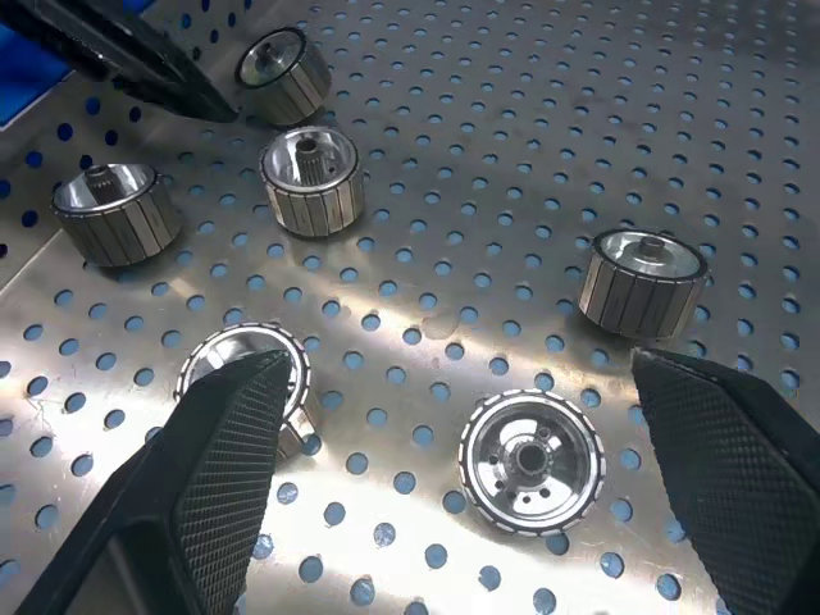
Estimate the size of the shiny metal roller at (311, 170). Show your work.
Actual size ~ 4.2 cm
Endpoints: (299, 128), (331, 234)
Apparent size = sqrt((331 - 299)**2 + (234 - 128)**2) = 111 px
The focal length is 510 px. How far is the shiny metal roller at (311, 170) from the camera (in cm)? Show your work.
Distance from the camera = focal length * actual size / apparent size = 510 * 4.2 / 111 = 19.3 cm
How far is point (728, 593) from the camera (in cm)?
7.1
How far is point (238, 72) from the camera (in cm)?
22.8
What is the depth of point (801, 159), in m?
0.23
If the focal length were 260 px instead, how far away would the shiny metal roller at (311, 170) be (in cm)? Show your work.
Distance from the camera = focal length * actual size / apparent size = 260 * 4.2 / 111 = 9.8 cm
